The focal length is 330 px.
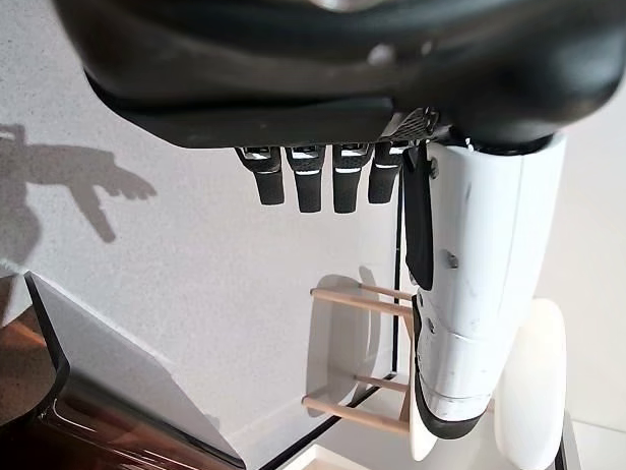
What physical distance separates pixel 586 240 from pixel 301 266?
104.0 cm

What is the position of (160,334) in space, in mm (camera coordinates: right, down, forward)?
(-307, 200, 676)

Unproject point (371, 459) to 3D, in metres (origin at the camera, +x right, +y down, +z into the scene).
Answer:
(0.173, 0.660, 0.965)

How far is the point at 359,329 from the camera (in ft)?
4.268

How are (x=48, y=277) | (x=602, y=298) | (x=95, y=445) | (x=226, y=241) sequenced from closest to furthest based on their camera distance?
(x=95, y=445) → (x=48, y=277) → (x=226, y=241) → (x=602, y=298)

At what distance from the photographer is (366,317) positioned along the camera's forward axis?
4.408 feet

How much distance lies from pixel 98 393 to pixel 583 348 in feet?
5.101

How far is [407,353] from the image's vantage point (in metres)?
1.519

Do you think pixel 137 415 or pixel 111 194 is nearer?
pixel 137 415

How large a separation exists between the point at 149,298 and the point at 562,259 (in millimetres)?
1377

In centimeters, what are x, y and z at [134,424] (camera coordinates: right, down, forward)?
(-17.3, 18.4, 32.7)

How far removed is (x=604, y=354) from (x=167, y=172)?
5.166 ft

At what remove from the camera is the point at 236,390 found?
0.833m

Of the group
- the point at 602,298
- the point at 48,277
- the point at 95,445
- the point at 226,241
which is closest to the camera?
the point at 95,445

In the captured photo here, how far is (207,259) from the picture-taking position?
0.755 meters

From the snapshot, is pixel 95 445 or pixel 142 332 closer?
pixel 95 445

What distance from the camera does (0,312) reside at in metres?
0.488

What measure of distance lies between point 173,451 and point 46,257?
1.212 ft

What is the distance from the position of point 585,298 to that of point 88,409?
1.506 meters

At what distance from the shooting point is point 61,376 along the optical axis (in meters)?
0.269

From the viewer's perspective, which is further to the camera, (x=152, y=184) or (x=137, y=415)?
(x=152, y=184)

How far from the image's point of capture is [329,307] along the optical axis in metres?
1.141

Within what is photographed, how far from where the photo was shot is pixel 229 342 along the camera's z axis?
81.1cm
